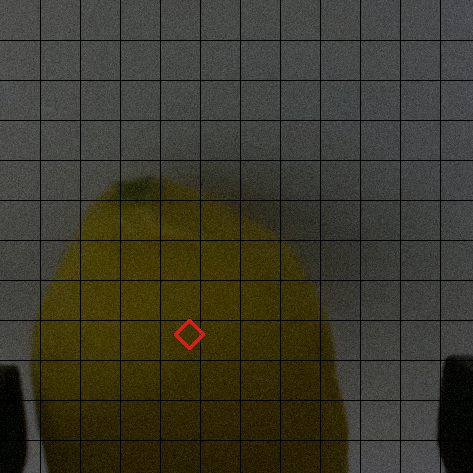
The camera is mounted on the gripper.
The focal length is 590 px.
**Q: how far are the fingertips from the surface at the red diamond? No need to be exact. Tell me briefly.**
Distance is 25 millimeters.

